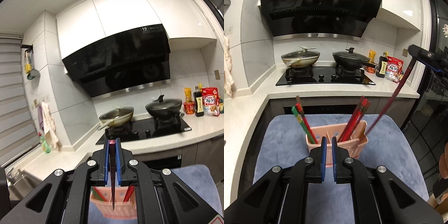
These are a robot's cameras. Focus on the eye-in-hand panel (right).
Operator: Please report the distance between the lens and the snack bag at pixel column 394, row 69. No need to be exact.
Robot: 91 centimeters
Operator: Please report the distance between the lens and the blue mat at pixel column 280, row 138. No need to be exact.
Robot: 40 centimeters
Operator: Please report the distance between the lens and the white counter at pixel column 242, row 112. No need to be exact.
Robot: 40 centimeters
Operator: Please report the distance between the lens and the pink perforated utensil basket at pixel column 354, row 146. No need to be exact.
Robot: 29 centimeters
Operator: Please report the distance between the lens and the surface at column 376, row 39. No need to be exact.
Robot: 97 centimeters
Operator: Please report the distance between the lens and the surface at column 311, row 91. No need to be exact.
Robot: 62 centimeters
